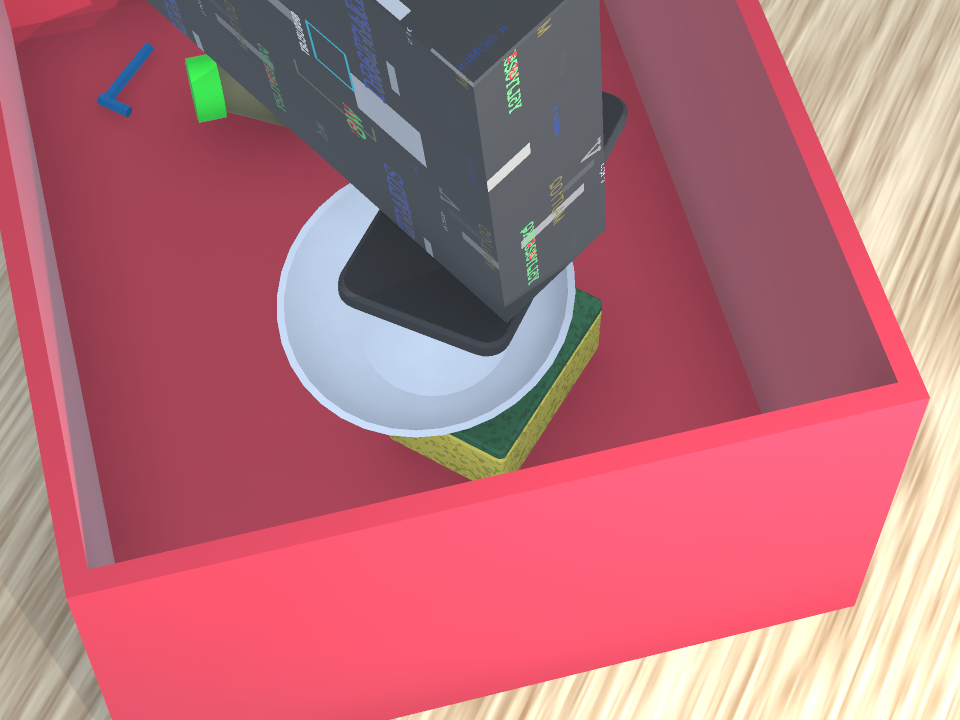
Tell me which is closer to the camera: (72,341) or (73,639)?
(73,639)

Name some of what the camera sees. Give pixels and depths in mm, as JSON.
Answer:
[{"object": "hex key", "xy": [122, 82], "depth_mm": 1016}]

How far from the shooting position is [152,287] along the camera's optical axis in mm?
961

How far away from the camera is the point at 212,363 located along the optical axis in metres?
0.94

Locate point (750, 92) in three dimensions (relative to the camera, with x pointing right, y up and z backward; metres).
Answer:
(0.106, 0.105, -0.840)

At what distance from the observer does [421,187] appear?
0.78 meters

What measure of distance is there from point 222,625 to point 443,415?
161 mm

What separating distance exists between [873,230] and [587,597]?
0.27 meters

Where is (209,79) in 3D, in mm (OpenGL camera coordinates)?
(-123, 127, -973)

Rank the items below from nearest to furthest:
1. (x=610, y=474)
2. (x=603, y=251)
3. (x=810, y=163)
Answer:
(x=610, y=474) < (x=810, y=163) < (x=603, y=251)

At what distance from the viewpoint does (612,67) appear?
1.03 meters

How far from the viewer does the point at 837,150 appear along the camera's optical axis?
1006 millimetres

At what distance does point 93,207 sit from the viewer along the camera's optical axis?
38.73 inches

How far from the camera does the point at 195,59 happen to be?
0.98 m

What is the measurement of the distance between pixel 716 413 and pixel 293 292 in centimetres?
19.2

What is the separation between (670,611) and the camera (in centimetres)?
83.9

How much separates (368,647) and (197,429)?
0.17 meters

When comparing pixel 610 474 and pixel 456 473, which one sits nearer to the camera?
pixel 610 474
